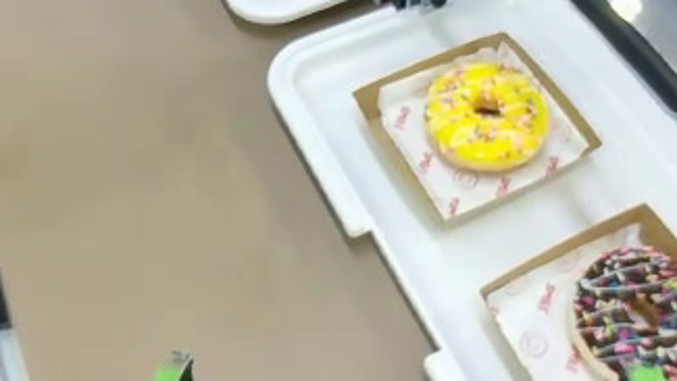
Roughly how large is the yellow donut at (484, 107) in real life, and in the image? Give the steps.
Physical span ≈ 9.1 cm
Edges: (425, 116), (548, 116)
Span in the image = 548 − 425 = 123 px
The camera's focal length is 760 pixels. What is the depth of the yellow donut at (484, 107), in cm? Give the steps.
Depth = focal length × physical span ÷ span in the image = 760 × 9.1 ÷ 123 = 56.2 cm
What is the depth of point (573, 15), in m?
0.64
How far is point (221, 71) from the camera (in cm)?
61.6
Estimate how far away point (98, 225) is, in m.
0.54
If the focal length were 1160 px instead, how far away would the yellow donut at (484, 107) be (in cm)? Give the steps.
Depth = focal length × physical span ÷ span in the image = 1160 × 9.1 ÷ 123 = 85.8 cm
